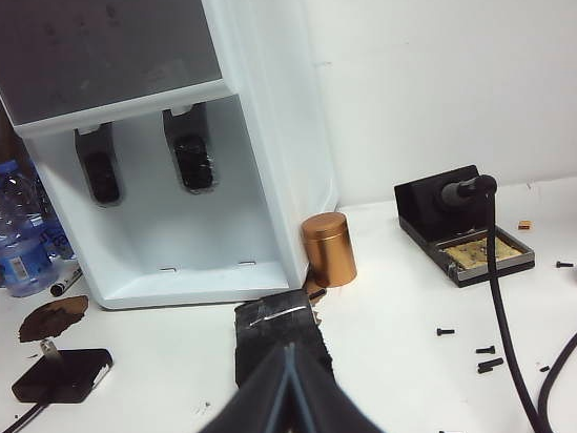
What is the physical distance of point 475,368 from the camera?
335 mm

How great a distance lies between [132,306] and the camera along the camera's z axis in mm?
533

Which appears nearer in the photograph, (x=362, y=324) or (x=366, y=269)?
(x=362, y=324)

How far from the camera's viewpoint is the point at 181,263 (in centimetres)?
54.9

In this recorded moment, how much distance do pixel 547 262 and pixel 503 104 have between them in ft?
0.74

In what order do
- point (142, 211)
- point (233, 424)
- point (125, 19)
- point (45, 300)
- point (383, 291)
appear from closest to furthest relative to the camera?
point (233, 424) < point (125, 19) < point (383, 291) < point (142, 211) < point (45, 300)

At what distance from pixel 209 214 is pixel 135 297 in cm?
12.8

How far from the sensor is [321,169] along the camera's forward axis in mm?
582

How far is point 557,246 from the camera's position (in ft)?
1.51

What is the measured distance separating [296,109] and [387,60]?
0.520 feet

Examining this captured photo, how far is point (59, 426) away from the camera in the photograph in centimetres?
38.1

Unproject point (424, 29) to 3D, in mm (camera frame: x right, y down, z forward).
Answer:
(157, -216, 566)

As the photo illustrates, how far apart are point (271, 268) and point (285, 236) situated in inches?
2.90

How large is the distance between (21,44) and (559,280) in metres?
0.50

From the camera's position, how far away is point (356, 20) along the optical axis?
576mm

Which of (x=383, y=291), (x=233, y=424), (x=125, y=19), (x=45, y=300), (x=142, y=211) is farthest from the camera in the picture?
(x=45, y=300)

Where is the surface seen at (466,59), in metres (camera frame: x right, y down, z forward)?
(0.207, -0.183, 0.570)

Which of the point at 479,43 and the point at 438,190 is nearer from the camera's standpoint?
the point at 438,190

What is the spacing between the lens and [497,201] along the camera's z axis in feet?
1.90

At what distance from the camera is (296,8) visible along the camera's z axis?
551 mm

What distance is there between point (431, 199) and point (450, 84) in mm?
182

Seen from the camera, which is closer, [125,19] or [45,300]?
[125,19]

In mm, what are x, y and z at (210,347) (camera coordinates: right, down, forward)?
(-70, 119, 429)
